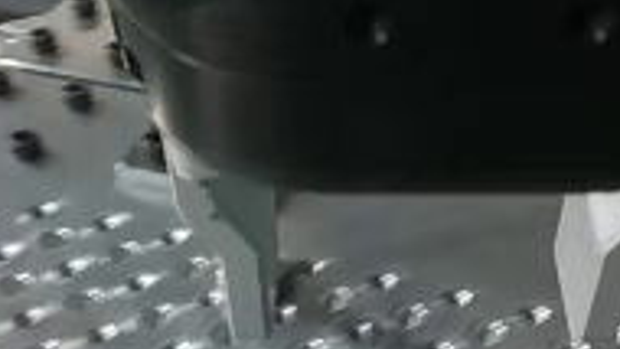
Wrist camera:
**which one is more distant the spot at (298, 220) or the spot at (40, 96)
Tell me briefly.**
Farther: the spot at (40, 96)

**What is the distance between the spot at (484, 304) and the spot at (40, 96), measured point to point? (Unit: centimetres) Round it. Tell me briefly.**
Just about 17 cm.

**Estimate how far from the lens the spot at (73, 288) is. (Unit: centimetres) Round it. Tell me briefly.**
Looks like 26 cm.

**What's the straight distance from the spot at (14, 236) over to the spot at (73, 288)? (Unit: centimetres) Round it. Answer in a sentence.**
They're about 3 cm apart.

